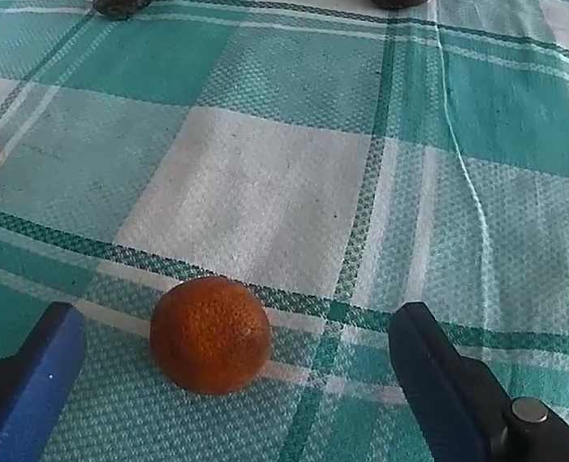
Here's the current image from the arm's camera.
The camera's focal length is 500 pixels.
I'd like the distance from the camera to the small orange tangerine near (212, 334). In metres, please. 0.120m
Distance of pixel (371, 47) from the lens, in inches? 9.1in
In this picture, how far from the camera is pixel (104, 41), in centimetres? 24.5cm
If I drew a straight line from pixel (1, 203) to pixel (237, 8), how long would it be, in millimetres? 166mm
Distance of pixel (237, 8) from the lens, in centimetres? 25.8cm
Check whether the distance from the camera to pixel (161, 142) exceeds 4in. yes
